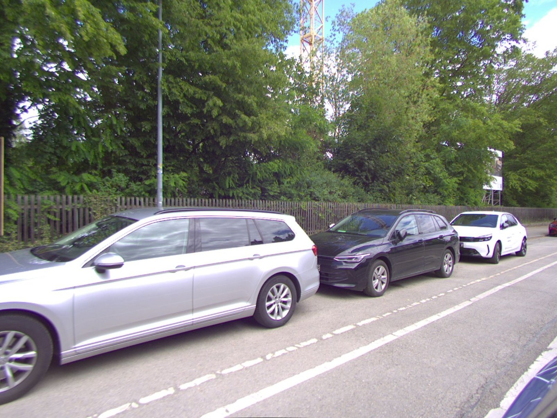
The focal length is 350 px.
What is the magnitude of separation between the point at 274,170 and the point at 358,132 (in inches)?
243

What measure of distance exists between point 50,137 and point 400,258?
7.44 metres

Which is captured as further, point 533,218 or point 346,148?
point 533,218

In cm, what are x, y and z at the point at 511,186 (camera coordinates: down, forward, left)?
(-182, 2954, -1951)

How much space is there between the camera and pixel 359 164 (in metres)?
15.1

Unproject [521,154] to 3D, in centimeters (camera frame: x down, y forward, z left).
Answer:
(-431, 2895, -1992)

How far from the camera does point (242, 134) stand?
854 centimetres

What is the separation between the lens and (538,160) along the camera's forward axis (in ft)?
101

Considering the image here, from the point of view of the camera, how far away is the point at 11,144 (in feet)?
27.7

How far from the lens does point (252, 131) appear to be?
8617 millimetres

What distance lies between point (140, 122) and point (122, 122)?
429 millimetres

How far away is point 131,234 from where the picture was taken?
3.31m

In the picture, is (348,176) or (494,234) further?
(348,176)

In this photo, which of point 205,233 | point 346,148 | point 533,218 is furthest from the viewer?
point 533,218

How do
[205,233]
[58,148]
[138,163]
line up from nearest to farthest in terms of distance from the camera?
[205,233] → [58,148] → [138,163]

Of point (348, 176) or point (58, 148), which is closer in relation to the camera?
point (58, 148)

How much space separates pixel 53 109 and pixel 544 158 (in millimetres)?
33106

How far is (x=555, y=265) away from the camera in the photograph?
30.7 feet

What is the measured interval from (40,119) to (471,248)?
11.2 metres

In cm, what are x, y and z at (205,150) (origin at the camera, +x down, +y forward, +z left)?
(-154, 938, 201)

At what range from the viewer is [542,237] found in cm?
1870

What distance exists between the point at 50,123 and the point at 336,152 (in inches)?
568

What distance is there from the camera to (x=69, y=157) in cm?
738
